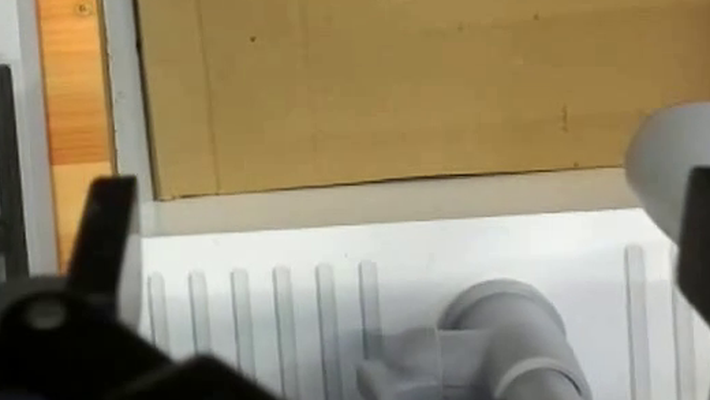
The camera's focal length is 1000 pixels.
Question: depth from camera for pixel (519, 67)
A. 0.518 m B. 0.255 m C. 0.062 m D. 0.126 m
Answer: A. 0.518 m

Question: depth from camera for pixel (365, 133)
A. 0.525 m B. 0.091 m C. 0.164 m D. 0.293 m
Answer: A. 0.525 m

Question: depth from camera for pixel (329, 224)
A. 0.447 m B. 0.647 m C. 0.939 m
Answer: A. 0.447 m

Question: depth from camera for pixel (175, 36)
A. 0.505 m B. 0.289 m
Answer: A. 0.505 m

